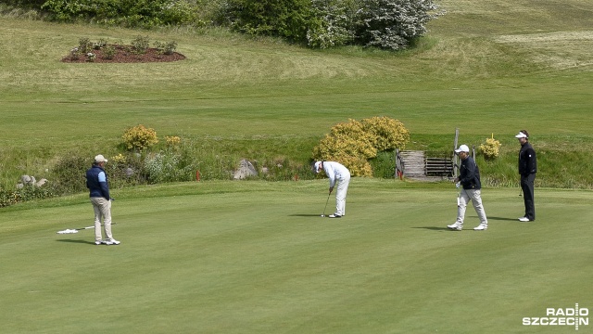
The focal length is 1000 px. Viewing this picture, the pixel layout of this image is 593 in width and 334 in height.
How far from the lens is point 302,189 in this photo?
1441 inches

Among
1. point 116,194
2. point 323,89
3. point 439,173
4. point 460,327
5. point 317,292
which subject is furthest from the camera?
point 323,89

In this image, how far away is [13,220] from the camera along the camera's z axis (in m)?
30.7

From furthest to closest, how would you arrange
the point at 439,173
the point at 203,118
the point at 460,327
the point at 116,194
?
the point at 203,118 > the point at 439,173 > the point at 116,194 > the point at 460,327

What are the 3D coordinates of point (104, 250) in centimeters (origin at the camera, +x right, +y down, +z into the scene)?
(-428, 184, 2217)

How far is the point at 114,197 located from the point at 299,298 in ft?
63.3

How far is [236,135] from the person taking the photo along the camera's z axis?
51750 millimetres

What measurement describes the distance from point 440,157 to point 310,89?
25693 millimetres

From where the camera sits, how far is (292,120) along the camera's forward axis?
57.8 metres

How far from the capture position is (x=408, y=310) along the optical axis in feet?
50.1

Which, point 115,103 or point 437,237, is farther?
point 115,103

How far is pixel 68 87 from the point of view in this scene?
70.5 meters

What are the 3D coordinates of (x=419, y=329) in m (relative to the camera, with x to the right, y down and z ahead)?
(1.74, 2.30, 14.09)

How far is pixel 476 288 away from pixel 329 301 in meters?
2.47

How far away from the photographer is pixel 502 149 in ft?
163

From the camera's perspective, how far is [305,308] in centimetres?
1582

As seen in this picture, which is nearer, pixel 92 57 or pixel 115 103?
pixel 115 103

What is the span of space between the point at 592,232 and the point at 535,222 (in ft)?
8.78

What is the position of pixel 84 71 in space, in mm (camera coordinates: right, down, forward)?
(-15918, -7141, 74938)

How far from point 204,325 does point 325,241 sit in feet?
25.1

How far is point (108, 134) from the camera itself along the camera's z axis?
5138 centimetres

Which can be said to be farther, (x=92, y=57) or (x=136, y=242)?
(x=92, y=57)

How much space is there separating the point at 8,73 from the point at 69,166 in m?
31.1
